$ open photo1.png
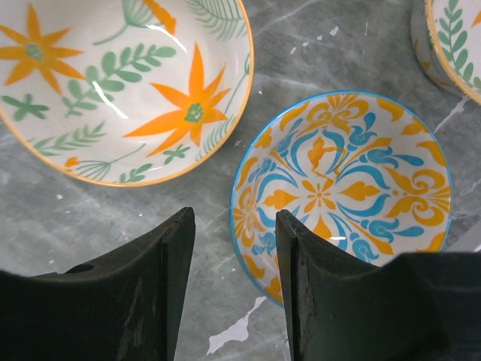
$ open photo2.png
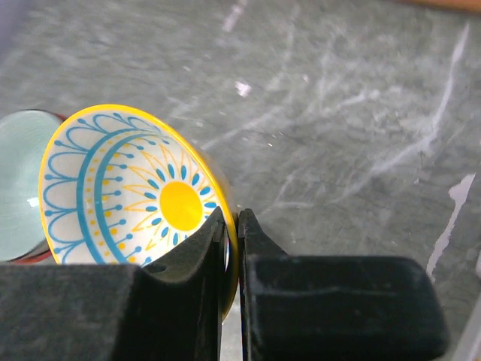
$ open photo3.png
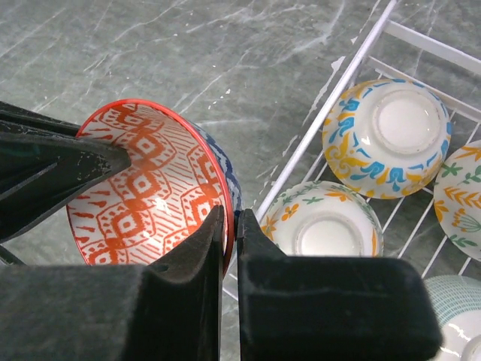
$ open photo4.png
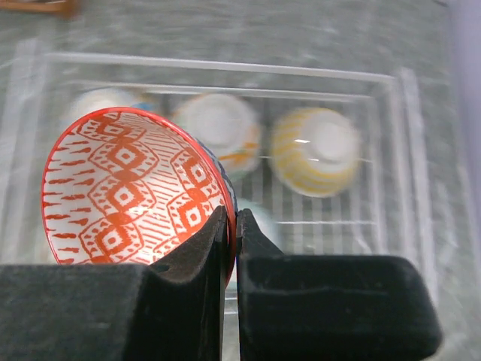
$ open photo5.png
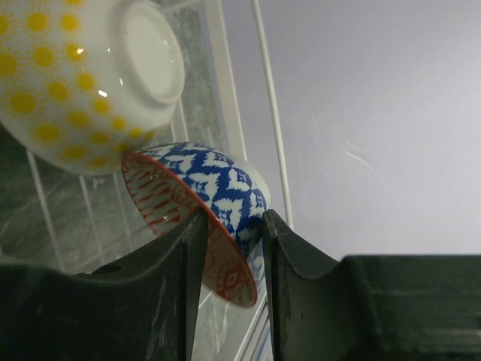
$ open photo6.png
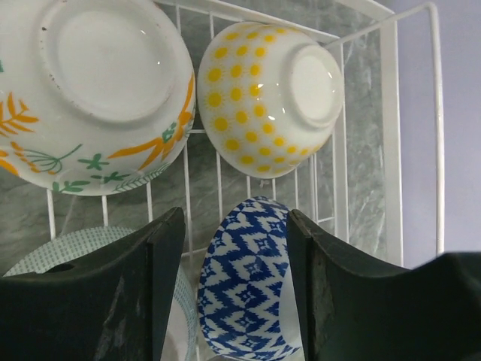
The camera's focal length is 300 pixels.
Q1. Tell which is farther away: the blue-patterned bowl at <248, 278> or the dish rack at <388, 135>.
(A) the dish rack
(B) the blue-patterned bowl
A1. A

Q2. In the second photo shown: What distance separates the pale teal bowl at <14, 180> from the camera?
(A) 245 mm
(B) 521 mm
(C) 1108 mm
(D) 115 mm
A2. A

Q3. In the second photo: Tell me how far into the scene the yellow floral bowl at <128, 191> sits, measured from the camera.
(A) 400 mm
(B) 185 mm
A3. B

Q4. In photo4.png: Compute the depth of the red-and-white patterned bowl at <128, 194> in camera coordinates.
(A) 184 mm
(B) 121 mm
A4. A

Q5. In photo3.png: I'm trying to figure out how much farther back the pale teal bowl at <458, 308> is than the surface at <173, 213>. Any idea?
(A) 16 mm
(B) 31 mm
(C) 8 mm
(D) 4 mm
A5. B

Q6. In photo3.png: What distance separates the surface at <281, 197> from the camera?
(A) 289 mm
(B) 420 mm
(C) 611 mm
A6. A

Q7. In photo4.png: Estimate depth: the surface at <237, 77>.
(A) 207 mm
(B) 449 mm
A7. B

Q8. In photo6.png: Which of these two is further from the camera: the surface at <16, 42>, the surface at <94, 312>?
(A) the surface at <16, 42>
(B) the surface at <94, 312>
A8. A

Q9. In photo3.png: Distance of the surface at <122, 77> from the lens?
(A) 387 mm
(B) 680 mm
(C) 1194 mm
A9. A

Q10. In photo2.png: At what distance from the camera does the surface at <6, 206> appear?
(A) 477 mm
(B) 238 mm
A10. B

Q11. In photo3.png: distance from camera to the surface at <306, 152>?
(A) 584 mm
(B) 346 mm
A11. B

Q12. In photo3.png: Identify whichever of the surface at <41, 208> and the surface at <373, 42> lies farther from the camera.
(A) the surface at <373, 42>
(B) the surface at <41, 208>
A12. A

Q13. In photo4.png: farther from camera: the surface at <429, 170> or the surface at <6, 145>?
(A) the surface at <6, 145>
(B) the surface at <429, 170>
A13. B

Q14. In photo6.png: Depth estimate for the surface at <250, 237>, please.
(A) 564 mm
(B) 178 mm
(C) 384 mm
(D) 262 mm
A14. B

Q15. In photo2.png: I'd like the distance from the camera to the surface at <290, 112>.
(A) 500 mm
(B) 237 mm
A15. B

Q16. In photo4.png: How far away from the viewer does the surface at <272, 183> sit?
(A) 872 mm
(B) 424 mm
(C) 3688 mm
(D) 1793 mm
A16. B

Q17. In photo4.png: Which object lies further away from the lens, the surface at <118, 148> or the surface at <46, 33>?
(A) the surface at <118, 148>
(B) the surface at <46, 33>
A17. B

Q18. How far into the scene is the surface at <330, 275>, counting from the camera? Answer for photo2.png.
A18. 33 mm

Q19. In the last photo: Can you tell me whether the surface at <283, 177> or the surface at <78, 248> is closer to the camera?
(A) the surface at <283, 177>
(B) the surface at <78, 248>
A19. B

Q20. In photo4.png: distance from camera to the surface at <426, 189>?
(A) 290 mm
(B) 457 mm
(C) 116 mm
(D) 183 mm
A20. B

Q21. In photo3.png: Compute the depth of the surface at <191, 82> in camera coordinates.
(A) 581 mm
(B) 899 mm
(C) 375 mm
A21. C

